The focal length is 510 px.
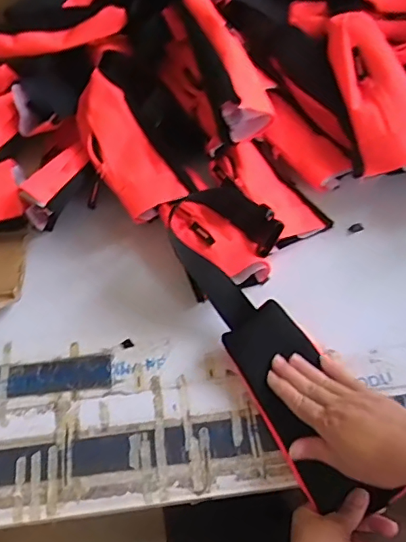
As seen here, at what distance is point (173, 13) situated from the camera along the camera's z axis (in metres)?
0.680

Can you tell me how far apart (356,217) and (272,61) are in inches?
9.43

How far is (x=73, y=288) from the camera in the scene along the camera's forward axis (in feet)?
2.067

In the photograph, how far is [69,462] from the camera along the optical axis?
52.2 centimetres

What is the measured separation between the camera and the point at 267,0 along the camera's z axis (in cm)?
67.7

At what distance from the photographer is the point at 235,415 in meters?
0.539

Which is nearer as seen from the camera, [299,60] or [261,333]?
[261,333]

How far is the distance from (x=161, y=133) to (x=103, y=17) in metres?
0.167

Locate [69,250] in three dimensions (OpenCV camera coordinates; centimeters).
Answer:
(-17.5, -2.6, 66.2)

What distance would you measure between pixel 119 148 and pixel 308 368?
1.133 ft

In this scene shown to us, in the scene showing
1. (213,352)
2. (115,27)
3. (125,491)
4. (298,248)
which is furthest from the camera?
(115,27)

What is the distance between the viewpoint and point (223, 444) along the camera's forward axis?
52.2 centimetres

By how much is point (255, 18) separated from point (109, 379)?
1.618 feet

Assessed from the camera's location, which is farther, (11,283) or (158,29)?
(158,29)

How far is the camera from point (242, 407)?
54.4cm

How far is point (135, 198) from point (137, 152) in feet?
0.184

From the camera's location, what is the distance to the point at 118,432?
534 mm

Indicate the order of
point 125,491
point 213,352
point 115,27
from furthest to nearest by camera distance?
point 115,27
point 213,352
point 125,491

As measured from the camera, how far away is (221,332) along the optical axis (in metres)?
0.570

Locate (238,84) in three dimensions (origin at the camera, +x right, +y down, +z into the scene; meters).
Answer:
(0.041, -0.214, 0.595)

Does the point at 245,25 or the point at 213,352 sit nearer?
the point at 213,352

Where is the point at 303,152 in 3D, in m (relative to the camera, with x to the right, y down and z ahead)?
(0.131, -0.155, 0.680)

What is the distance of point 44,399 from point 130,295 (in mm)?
157
